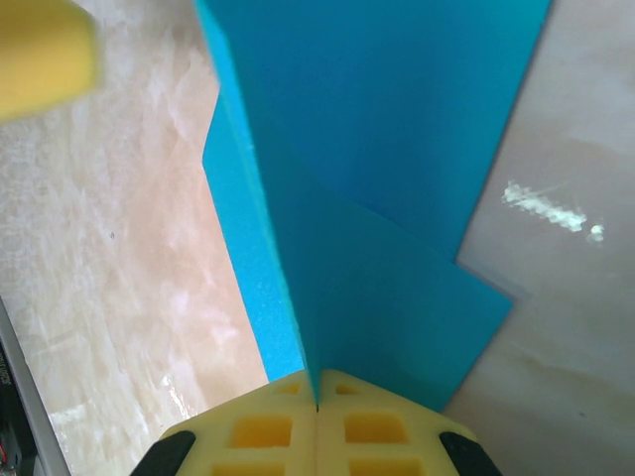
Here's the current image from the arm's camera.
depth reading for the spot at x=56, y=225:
25.2 cm
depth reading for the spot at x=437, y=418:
6.7 cm
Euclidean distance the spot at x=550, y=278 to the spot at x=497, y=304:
1.1 cm
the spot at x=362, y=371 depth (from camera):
8.7 cm
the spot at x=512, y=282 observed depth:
7.6 cm
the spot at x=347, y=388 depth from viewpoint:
8.0 cm
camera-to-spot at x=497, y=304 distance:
7.6 cm
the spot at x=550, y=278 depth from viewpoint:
7.1 cm
